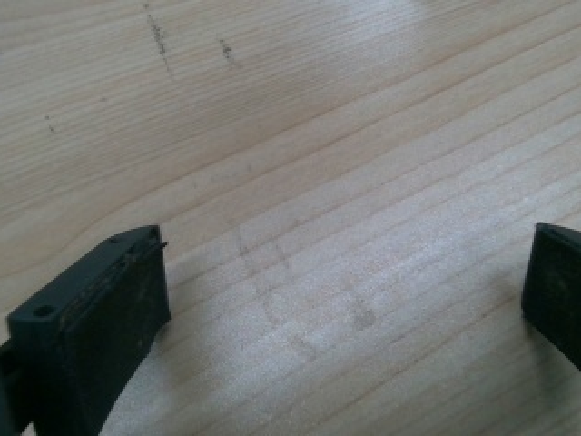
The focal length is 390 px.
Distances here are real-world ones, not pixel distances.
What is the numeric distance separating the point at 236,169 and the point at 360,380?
66mm

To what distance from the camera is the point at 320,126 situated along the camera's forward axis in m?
0.120

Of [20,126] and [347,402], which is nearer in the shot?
[347,402]

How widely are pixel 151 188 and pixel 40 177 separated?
0.035m

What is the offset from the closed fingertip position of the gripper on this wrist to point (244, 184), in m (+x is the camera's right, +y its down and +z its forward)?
(-0.027, -0.016, 0.001)

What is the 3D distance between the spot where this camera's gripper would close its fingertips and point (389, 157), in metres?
0.029

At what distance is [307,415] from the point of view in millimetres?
87

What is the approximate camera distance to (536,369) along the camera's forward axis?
0.088m

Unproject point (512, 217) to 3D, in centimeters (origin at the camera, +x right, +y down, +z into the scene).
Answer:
(6.0, 0.0, 10.4)

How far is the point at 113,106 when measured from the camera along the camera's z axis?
12.9 cm

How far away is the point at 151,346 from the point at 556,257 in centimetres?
8.5

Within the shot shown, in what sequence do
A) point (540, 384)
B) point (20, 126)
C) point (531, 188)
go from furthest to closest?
point (20, 126), point (531, 188), point (540, 384)

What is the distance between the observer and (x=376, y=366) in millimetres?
91

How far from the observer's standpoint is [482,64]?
0.126 meters

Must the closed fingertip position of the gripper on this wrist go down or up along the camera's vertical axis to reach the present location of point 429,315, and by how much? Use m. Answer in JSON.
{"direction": "down", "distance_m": 0.017}

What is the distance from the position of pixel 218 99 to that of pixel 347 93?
4.2 centimetres

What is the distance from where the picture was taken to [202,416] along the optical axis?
0.089m

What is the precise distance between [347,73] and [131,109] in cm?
7.1

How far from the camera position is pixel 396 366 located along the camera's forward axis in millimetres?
90

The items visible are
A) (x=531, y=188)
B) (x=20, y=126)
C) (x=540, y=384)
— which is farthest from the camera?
(x=20, y=126)

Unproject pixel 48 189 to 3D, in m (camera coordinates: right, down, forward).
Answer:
(-0.072, -0.008, 0.117)

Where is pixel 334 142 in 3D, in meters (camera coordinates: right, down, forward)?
(0.013, -0.023, 0.117)

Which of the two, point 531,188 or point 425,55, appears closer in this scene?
point 531,188

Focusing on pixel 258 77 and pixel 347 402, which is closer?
pixel 347 402

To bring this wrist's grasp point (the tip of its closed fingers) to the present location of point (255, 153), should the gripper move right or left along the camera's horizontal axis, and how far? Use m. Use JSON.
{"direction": "left", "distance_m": 0.024}

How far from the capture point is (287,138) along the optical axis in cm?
11.9

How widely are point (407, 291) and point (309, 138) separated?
5.3cm
